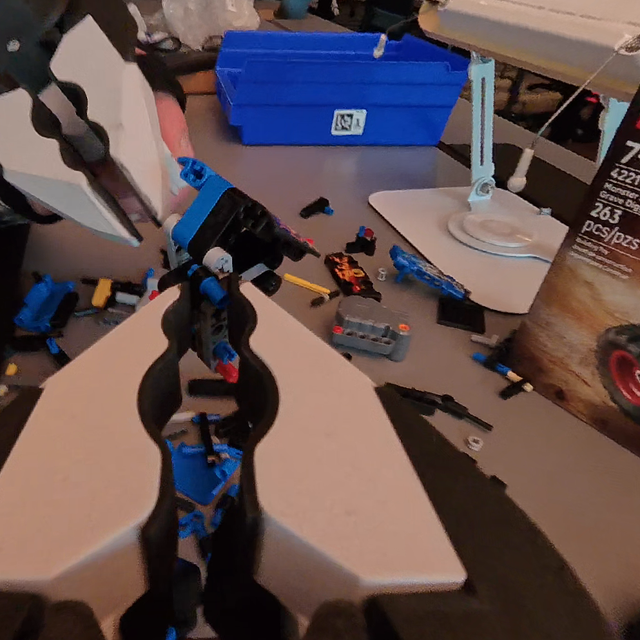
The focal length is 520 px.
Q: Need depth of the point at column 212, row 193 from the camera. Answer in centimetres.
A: 14.3 cm
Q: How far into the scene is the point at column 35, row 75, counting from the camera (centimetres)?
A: 20.1 cm
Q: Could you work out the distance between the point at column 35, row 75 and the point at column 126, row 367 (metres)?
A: 0.179 m
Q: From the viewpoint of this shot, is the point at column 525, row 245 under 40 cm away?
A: no
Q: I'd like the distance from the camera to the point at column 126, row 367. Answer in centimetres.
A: 9.2 cm
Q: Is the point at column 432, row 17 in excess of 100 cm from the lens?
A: no
